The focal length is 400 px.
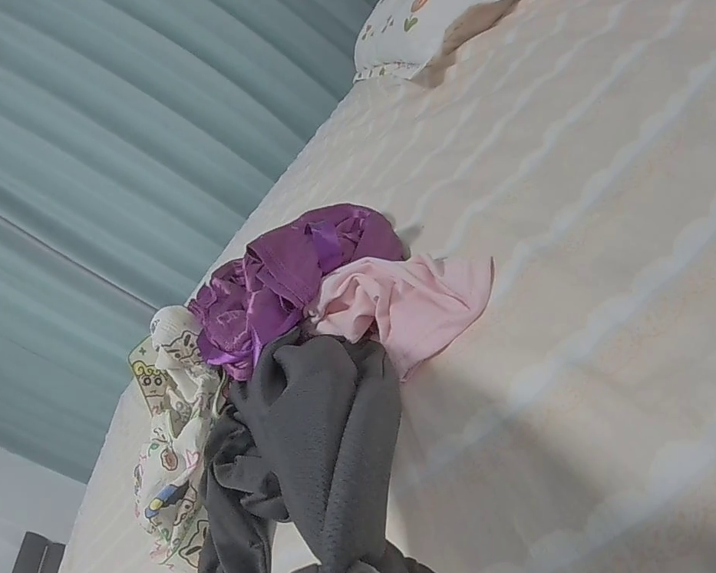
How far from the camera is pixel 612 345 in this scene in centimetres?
16.8

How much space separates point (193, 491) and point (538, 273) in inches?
12.74

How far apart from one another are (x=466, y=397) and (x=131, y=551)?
1.902 ft

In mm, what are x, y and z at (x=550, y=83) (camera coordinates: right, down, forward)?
(177, -191, 340)

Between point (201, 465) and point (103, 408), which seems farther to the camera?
point (103, 408)

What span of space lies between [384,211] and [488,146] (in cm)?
13.2

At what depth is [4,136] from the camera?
1238 mm

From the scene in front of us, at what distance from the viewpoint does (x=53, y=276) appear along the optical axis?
5.090 feet

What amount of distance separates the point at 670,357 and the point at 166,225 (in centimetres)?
173.6

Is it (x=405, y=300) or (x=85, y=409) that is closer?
(x=405, y=300)

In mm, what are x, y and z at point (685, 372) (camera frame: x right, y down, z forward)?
(134, 29, 134)

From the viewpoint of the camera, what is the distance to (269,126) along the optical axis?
1501 mm

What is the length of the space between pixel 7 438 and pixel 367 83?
283.5 centimetres

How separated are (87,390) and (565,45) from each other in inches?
94.52

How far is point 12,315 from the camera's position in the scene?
62.05 inches

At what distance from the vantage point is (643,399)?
0.14 metres

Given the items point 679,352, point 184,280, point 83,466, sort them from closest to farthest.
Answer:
point 679,352
point 184,280
point 83,466

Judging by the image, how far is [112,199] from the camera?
4.848 ft

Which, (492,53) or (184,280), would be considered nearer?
(492,53)

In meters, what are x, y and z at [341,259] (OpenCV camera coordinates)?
(-0.013, -0.022, 0.323)

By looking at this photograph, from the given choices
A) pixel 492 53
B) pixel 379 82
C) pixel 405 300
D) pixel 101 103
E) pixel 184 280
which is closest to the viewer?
pixel 405 300

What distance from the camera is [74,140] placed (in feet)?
4.38

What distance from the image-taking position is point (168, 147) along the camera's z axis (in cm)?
144.6
